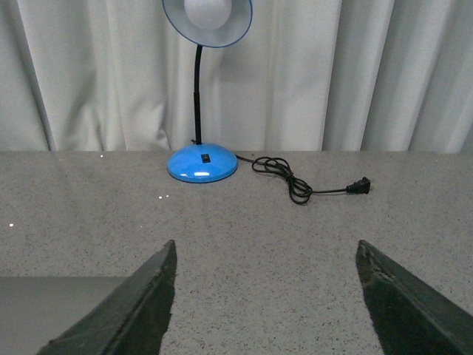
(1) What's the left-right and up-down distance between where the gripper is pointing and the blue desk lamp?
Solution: Slide 0.036m left and 0.056m up.
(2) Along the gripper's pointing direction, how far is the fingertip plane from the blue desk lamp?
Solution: 0.357m from the fingertips.
